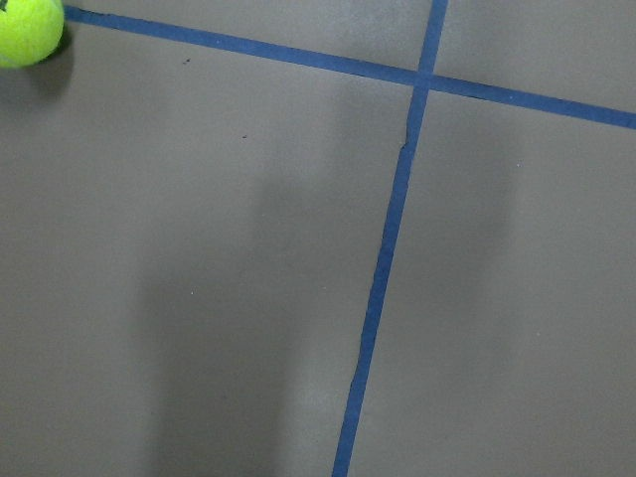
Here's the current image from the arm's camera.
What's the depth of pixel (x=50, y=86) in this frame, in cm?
I'd estimate 31.6 cm.

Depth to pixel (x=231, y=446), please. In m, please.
Close to 0.312 m.

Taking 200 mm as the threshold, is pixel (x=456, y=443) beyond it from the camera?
Yep.

